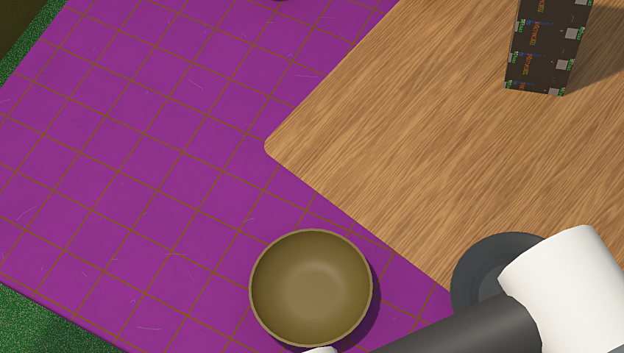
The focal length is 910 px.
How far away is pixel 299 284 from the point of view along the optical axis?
1.026m

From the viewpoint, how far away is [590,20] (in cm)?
114.8

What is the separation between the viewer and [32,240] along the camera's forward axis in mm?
1082

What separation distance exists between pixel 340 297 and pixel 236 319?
119mm

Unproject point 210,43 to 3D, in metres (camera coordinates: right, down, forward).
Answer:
(-0.132, -0.173, 1.182)

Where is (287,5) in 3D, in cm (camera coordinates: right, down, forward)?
(-3.2, -22.5, 119.8)

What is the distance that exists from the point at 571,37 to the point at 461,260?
0.272 metres

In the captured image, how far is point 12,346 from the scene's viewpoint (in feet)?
6.572

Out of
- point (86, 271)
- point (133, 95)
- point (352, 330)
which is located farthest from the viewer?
point (133, 95)

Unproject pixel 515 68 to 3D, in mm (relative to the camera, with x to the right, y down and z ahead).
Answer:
(239, -127, 1072)

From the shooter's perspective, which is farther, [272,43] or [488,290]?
[272,43]

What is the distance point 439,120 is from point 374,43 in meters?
0.138

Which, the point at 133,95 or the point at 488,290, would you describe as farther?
the point at 133,95

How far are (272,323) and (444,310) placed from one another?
0.189 m

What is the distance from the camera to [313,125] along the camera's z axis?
111.6cm

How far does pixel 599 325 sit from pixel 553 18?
1.827 ft

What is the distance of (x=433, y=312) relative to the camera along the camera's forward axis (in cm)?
100.4

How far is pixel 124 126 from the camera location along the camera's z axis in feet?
3.738

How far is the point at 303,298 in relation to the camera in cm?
101.9

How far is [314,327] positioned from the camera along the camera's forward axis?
1003 mm

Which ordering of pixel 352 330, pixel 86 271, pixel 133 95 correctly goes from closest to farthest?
pixel 352 330, pixel 86 271, pixel 133 95

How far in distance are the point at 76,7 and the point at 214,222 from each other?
37.8 centimetres
